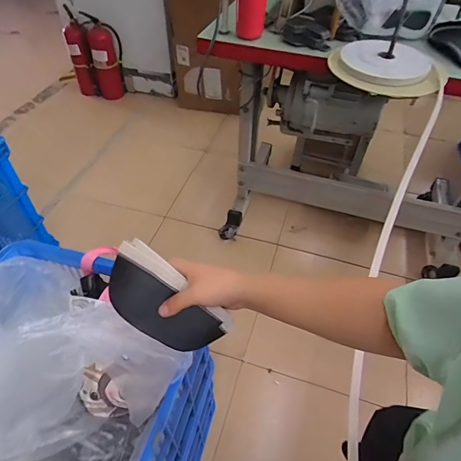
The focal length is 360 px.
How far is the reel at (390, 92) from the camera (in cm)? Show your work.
Edges: (326, 63), (446, 84)
Real size ≈ 27.4 cm
Size in pixels = √((446 − 326)² + (84 − 63)²) = 122 px
Depth = focal length × real size ÷ size in pixels = 360 × 27.4 ÷ 122 = 80.9 cm
